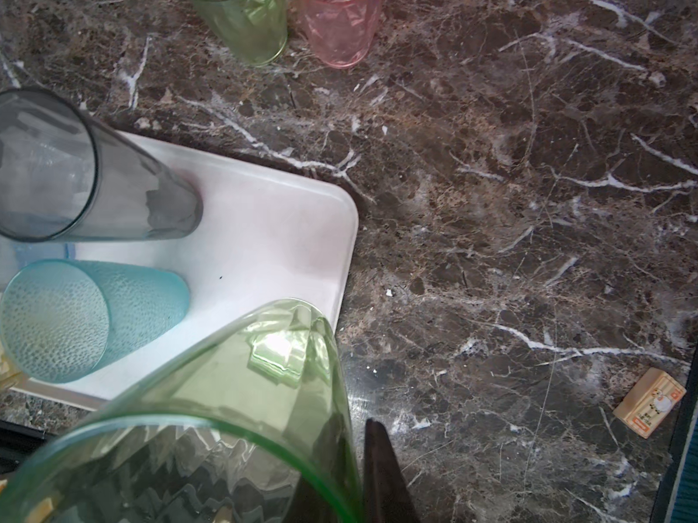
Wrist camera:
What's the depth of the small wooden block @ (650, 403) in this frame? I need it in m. Approx. 0.288 metres.
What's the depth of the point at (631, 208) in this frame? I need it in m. Approx. 0.302 metres.
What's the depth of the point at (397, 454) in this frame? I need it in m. Approx. 0.308 metres.
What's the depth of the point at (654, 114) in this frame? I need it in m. Approx. 0.301 metres.
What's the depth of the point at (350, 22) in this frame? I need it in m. Approx. 0.240 metres.
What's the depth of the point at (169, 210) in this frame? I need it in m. Approx. 0.248 metres.
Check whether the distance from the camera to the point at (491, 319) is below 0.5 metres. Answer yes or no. Yes.
